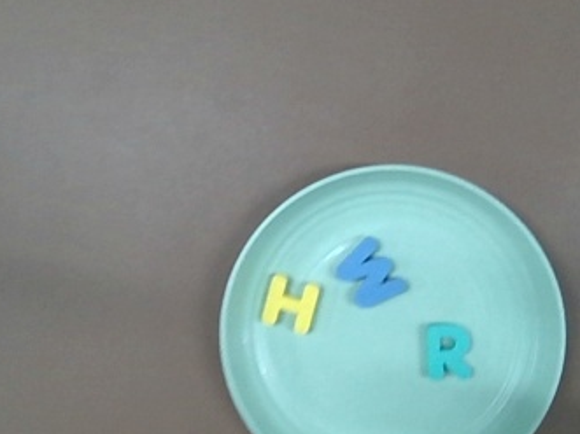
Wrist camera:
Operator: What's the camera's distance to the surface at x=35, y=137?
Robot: About 44 cm.
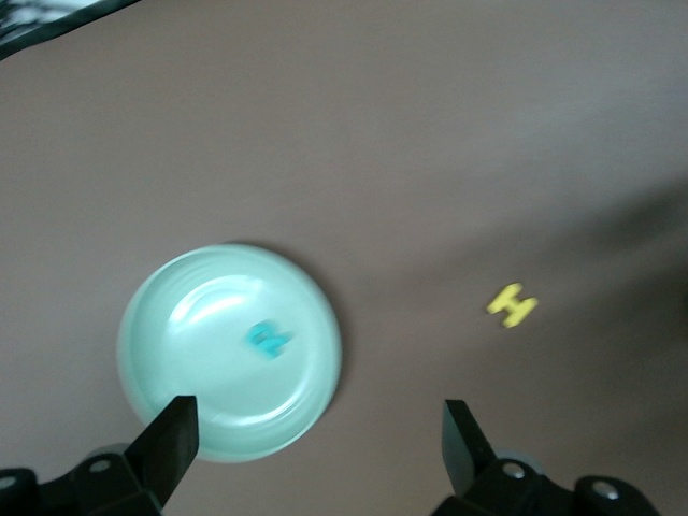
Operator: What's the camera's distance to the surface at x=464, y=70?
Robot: About 38 cm.
